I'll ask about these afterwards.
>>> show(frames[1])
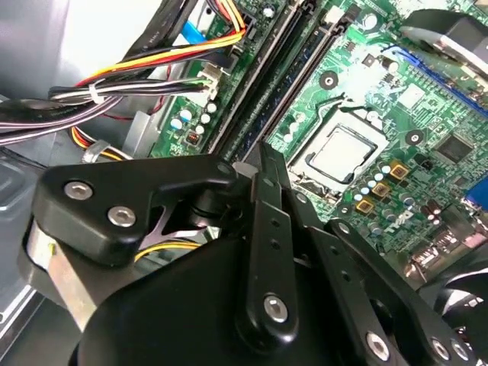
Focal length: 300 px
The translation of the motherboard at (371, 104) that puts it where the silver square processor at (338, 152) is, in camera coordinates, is 0.018 m left, 0.030 m down and 0.014 m forward.
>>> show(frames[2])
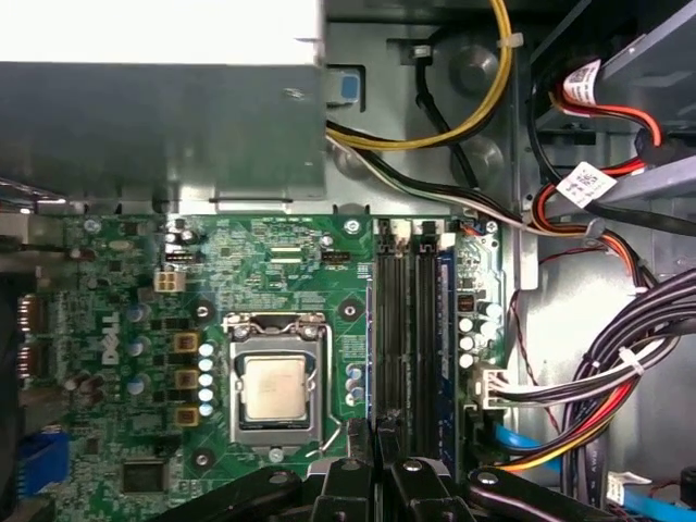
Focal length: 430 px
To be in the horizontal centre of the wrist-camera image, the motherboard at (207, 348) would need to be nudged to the right.
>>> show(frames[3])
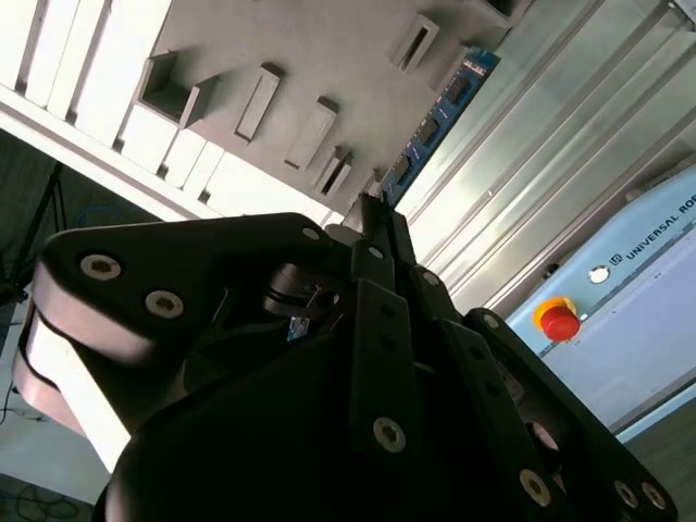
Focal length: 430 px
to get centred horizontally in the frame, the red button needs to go left.
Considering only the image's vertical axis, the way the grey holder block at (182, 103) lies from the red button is up.
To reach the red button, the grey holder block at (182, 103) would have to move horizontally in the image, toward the right.
